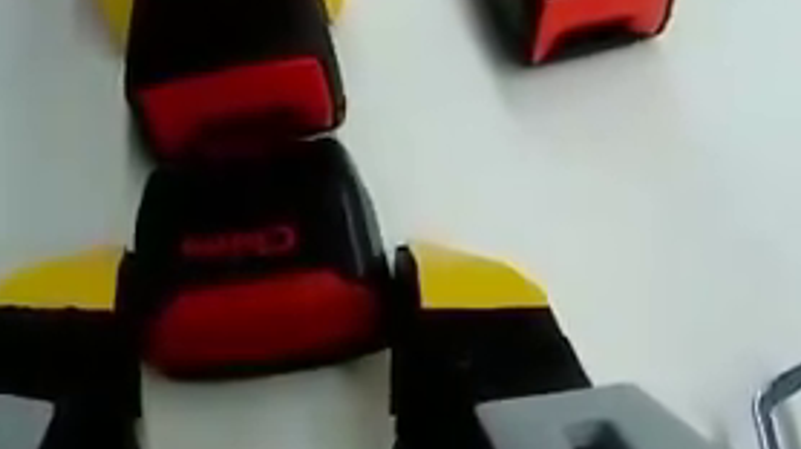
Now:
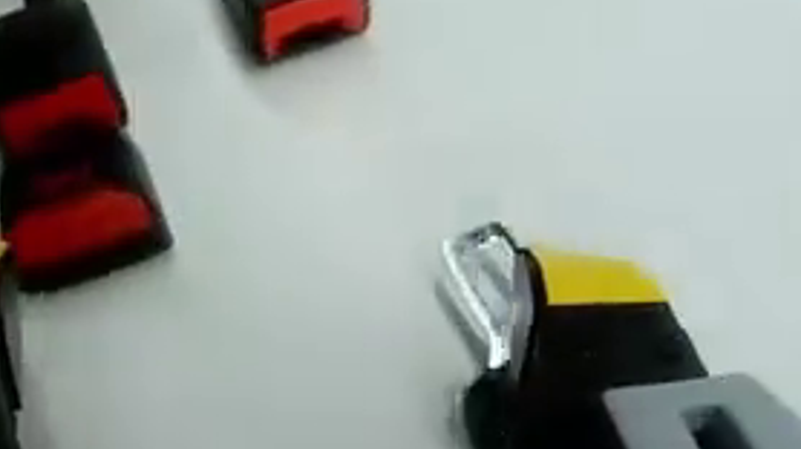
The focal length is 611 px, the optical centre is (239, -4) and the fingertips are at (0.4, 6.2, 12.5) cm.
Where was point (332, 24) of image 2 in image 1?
[624, 21]
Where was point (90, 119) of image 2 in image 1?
[294, 115]
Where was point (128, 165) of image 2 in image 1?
[343, 195]
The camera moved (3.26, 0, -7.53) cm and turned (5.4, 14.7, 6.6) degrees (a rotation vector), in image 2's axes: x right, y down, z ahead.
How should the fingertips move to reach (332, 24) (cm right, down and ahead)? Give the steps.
Same point in image 1: (624, 21)
Lens distortion: too large to triangulate
Depth ≈ 25.1 cm
Right of the camera = (x − centre x) × depth ÷ focal length = (332 − 239) × 25.1 ÷ 611 = 3.8 cm
Down from the camera = (y − centre y) × depth ÷ focal length = (24 − (-4)) × 25.1 ÷ 611 = 1.2 cm
Offset = (right, down, depth) − fingertips = (3.8, 1.2, 25.1) − (0.4, 6.2, 12.5) = (3.4, -5.0, 12.6) cm
Would the fingertips close on that exact spot? no
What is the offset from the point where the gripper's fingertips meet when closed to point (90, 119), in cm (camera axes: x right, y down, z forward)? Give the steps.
Same point in image 1: (294, 115)
Lens distortion: small
Corrected for the turn = (294, 115) rotated by (-5.4, -14.7, -6.6) degrees = (153, 179)
Disparity in x = 153 − 90 = 63 px
Pixels from centre = 153 − 239 = -86 px
Depth = (focal length × move right − pixels from centre × move ahead) ÷ disparity = (611 × 3.26 − (-86) × (-7.53)) ÷ 63 = (1991.86 − 647.58) ÷ 63 = 1344.28 ÷ 63 = 21.3 cm
Right of the camera ≈ -5.4 cm
Down from the camera ≈ 4.5 cm
Offset = (right, down, depth) − fingertips = (-5.4, 4.5, 21.3) − (0.4, 6.2, 12.5) = (-5.8, -1.7, 8.8) cm
Would the fingertips close on that exact spot? no
